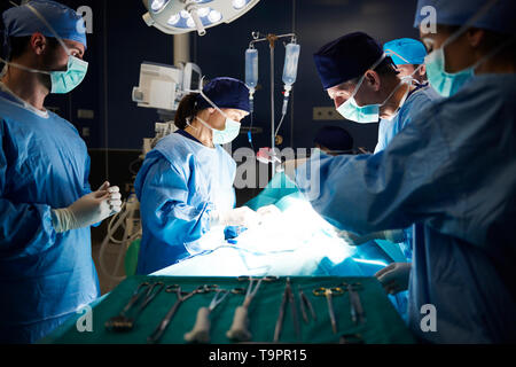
* **the blue surgical cap at pixel (346, 59) distance to camera:** 1.44m.
* **deeper object, the surgeon wearing glasses at pixel (193, 178) vs pixel (69, 16):** The surgeon wearing glasses at pixel (193, 178).
* **estimated depth of the white glove at pixel (88, 209):** 1.34m.
* **farther from camera (pixel (405, 217) vs pixel (228, 106)):** Pixel (228, 106).
* **pixel (482, 275) distance to camera:** 0.88m.
* **spatial distance the blue surgical cap at pixel (346, 59) to the white glove at pixel (88, 209):** 0.95m.
